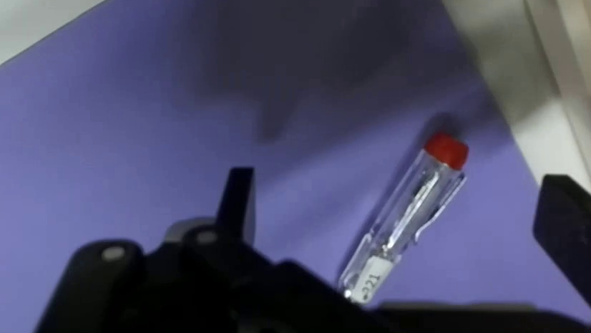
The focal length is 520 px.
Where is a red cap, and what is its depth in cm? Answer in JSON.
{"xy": [445, 147], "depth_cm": 18.4}
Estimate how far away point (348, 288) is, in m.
0.20
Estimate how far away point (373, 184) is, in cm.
20.0
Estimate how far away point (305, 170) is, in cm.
19.7
